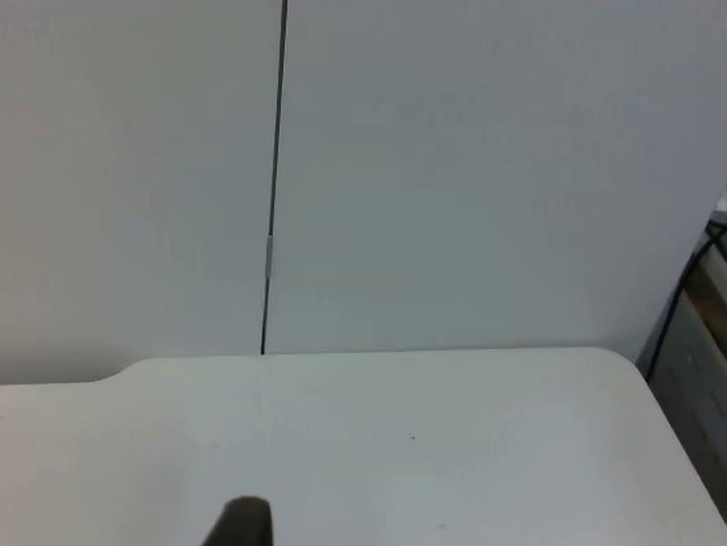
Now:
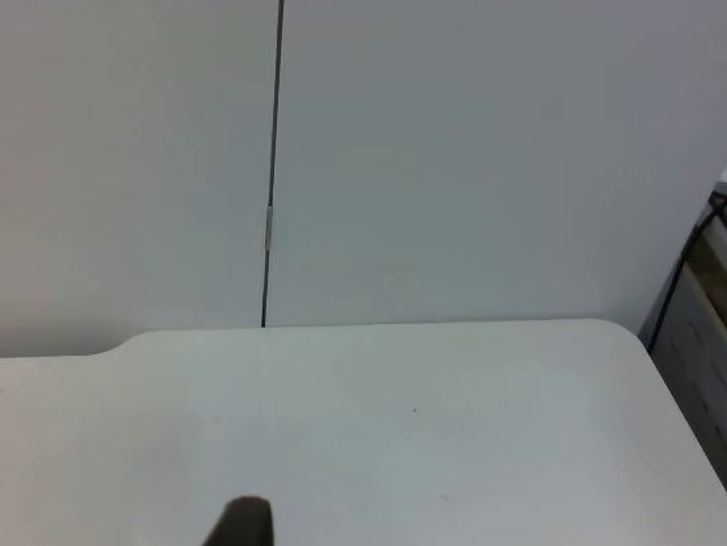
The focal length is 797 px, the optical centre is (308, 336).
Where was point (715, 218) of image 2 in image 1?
[712, 247]
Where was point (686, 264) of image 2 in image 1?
[684, 292]
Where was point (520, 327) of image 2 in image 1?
[518, 355]
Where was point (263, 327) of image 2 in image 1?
[262, 354]
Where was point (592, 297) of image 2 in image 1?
[590, 325]
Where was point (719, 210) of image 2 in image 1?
[716, 239]
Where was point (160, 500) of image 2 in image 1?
[158, 527]
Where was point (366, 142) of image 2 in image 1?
[365, 172]
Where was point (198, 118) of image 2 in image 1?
[199, 148]
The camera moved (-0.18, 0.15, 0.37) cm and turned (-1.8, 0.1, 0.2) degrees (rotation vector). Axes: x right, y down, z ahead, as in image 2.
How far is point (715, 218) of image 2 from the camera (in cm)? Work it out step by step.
Same point in image 1: (712, 247)
Lens distortion: small
Without the rotation = (712, 247) rotated by (1.8, -0.1, -0.2) degrees = (712, 220)
Parallax in x = 712 − 715 = -3 px, too small to triangulate
Estimated depth ≈ 89.8 cm
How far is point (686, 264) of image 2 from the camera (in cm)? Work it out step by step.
Same point in image 1: (684, 292)
Lens distortion: small
Without the rotation = (684, 292) rotated by (1.8, -0.1, -0.2) degrees = (683, 266)
Parallax in x = 683 − 686 = -3 px, too small to triangulate
Estimated depth ≈ 95.4 cm
